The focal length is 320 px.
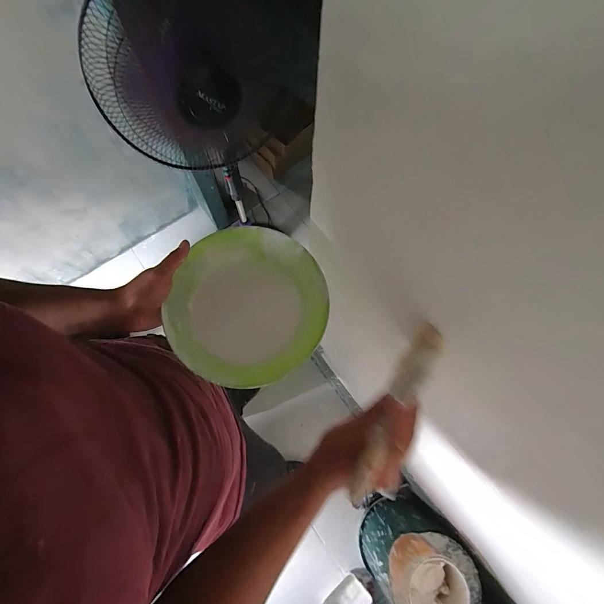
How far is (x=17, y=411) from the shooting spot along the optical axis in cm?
19.6

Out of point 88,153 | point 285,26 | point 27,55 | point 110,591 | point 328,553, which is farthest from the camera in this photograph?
point 328,553

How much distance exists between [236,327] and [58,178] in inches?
46.23

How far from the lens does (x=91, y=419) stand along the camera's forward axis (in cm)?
24.1

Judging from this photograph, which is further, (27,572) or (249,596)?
(249,596)

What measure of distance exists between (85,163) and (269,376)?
1230 millimetres

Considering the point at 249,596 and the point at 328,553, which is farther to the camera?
the point at 328,553

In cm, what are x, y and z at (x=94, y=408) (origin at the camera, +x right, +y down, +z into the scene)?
(-16.2, 8.3, 24.9)

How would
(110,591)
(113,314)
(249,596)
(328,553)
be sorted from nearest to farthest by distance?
(110,591) → (249,596) → (113,314) → (328,553)

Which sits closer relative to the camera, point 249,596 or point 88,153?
point 249,596

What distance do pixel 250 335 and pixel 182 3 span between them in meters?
0.562

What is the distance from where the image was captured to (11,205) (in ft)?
3.593

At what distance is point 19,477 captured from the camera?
0.179m

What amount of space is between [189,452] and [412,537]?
3.004 ft

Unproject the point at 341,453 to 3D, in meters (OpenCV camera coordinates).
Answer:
(0.043, 0.167, 0.353)

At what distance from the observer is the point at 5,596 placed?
148mm

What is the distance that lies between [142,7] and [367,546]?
157.8 cm

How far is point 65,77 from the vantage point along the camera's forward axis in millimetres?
963

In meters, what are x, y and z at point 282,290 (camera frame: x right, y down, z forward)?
(-0.027, -0.017, 0.451)

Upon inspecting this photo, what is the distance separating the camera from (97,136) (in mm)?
1130

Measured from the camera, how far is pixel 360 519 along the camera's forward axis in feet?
4.098

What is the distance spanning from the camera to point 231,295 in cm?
45.2

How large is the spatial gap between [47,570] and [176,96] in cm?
76.3
